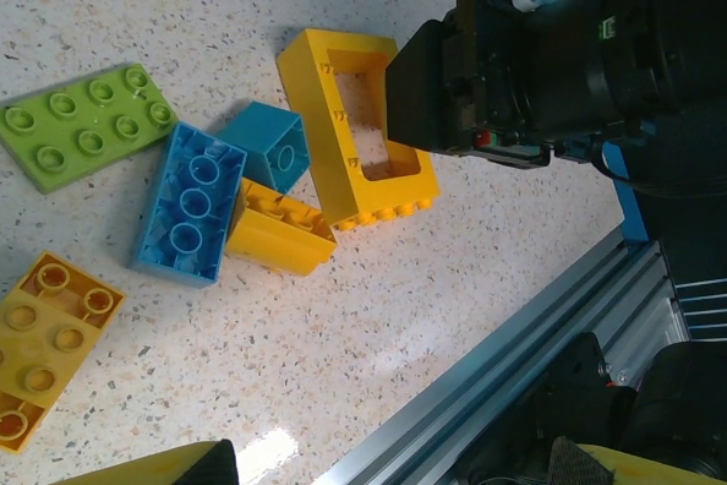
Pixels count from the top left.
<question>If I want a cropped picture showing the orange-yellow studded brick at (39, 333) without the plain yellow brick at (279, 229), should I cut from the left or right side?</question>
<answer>Right</answer>
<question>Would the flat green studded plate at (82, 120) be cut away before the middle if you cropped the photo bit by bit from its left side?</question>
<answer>Yes</answer>
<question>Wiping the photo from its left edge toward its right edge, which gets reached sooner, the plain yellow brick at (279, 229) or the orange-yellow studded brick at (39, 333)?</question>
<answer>The orange-yellow studded brick</answer>
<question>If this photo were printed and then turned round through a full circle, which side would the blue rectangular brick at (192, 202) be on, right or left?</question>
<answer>Left</answer>
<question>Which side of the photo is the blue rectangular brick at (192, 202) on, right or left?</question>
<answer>Left</answer>
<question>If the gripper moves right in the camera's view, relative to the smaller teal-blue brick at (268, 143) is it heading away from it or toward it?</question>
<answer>Away from it</answer>
